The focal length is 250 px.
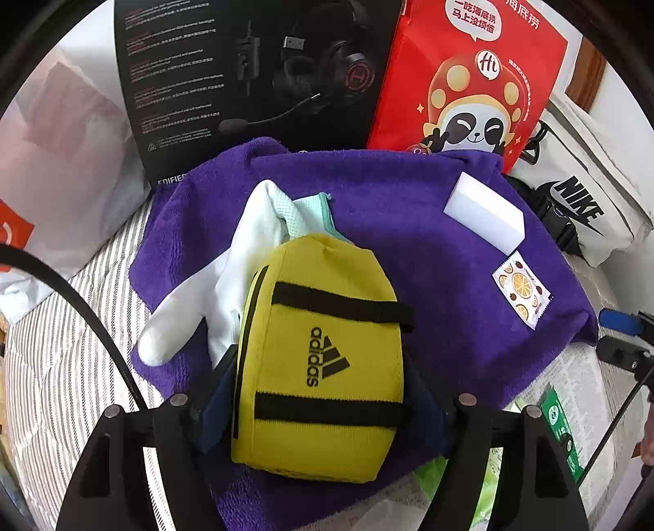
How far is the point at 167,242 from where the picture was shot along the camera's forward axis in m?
0.124

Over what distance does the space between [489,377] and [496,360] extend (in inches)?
0.63

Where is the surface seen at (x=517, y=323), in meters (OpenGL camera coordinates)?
(0.157, -0.033, -0.157)

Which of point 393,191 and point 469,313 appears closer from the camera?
point 469,313

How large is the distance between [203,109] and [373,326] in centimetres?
18.8

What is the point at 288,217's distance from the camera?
129 millimetres

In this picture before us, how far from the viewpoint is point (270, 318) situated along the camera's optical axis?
97mm

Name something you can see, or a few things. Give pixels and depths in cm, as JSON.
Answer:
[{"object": "black headset box", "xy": [245, 82], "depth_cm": 13.1}, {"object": "white glove", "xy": [221, 286], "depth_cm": 11.4}, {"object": "purple towel", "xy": [408, 228], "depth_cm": 19.1}, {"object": "mint cloth", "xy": [310, 212], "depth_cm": 17.2}]

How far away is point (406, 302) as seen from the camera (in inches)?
6.13

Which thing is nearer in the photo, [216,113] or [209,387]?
[209,387]

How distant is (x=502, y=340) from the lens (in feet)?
0.486

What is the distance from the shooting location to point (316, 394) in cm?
8.6

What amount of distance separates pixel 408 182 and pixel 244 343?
0.659ft

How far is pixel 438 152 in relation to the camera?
211mm

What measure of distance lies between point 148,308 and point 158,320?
0.203ft

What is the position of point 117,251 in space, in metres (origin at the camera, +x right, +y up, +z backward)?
(-0.171, 0.026, -0.156)

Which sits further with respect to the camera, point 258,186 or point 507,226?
point 507,226

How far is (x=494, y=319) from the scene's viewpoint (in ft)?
0.513
